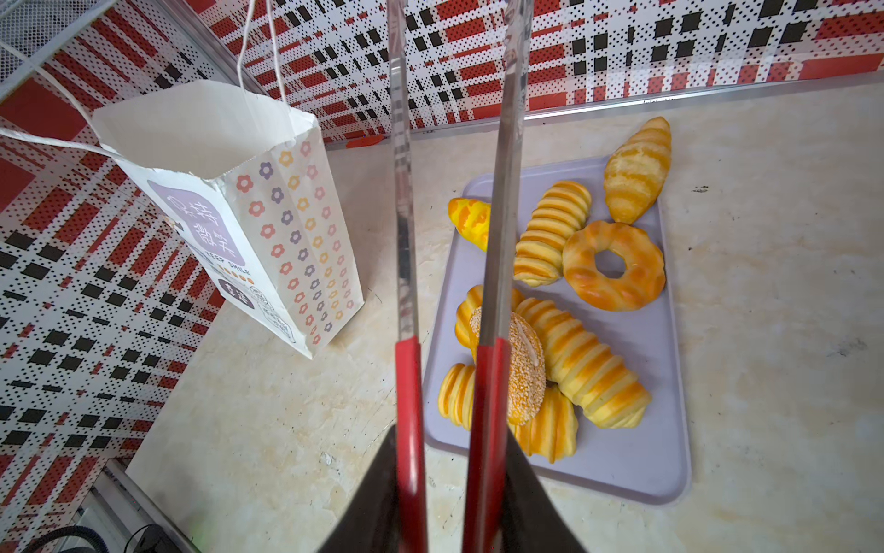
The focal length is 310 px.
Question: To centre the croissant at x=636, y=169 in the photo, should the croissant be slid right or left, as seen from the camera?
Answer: left

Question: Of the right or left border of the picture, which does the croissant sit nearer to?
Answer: right

